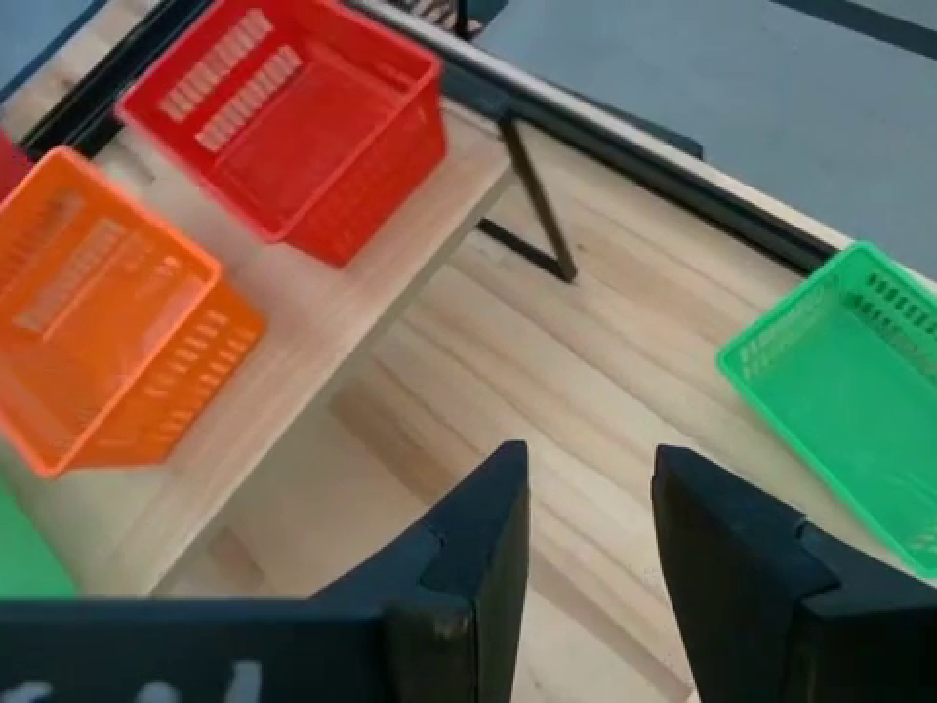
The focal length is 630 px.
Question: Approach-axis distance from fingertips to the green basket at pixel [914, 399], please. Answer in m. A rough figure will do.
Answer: 0.25 meters

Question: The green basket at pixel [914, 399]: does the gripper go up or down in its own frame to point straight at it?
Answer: down

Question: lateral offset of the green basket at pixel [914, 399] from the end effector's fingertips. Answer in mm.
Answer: 220 millimeters to the right

